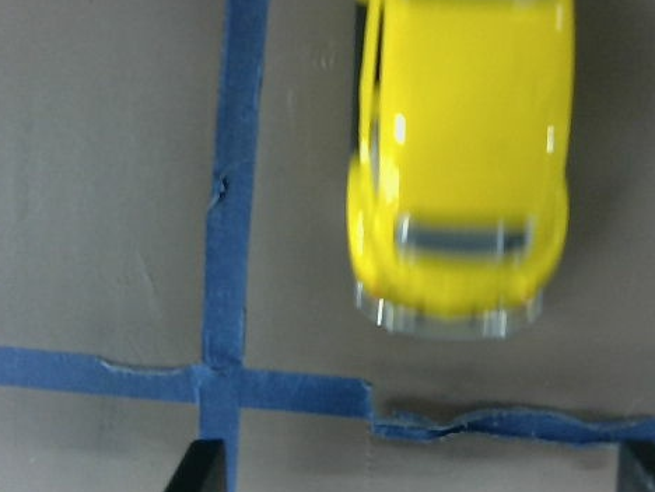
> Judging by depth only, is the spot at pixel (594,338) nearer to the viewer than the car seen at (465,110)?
no
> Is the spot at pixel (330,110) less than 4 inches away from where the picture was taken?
no
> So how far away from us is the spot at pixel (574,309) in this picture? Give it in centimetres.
15.8 centimetres
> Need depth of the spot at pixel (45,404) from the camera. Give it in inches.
6.8 inches
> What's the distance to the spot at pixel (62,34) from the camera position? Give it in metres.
0.159 metres
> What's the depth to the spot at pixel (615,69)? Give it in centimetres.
14.9 centimetres
